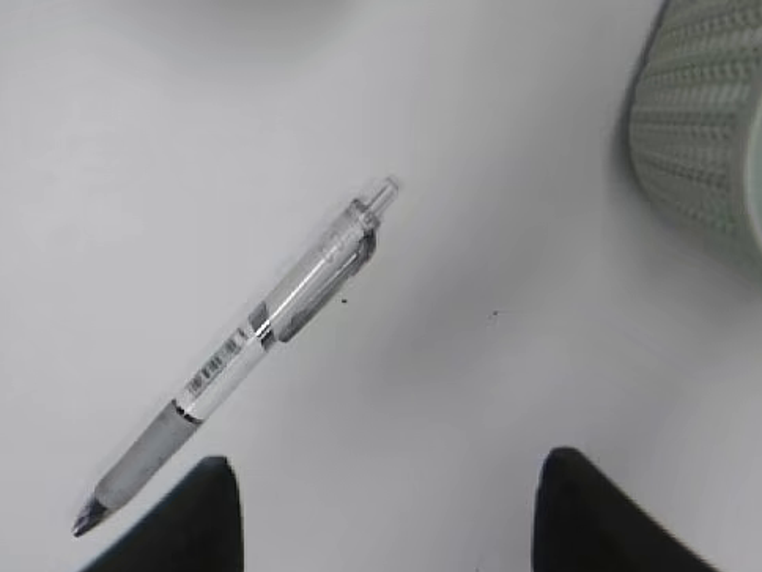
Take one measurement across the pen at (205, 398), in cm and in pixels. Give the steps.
Actual size ≈ 14.8 cm
Opposite edges: (80, 535), (398, 190)
Size in pixels = √((398 − 80)² + (535 − 190)²) = 469 px
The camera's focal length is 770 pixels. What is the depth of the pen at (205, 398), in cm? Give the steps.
Depth = focal length × actual size ÷ size in pixels = 770 × 14.8 ÷ 469 = 24.3 cm
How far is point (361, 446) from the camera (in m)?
0.256
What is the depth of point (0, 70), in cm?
20.8
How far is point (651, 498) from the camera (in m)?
0.277
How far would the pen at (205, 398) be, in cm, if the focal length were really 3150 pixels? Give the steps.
Depth = focal length × actual size ÷ size in pixels = 3150 × 14.8 ÷ 469 = 99.4 cm
